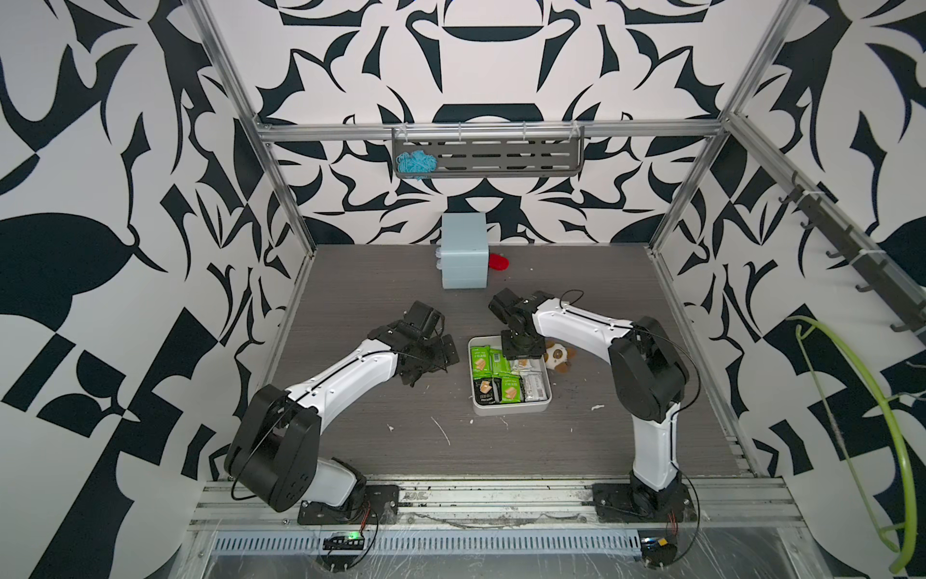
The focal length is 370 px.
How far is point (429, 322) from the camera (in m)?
0.709
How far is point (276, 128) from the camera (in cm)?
93.7
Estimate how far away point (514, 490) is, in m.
0.777
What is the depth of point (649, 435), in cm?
57.8
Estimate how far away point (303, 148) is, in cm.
100.5
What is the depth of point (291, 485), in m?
0.429
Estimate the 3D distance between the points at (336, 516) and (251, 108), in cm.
93.7
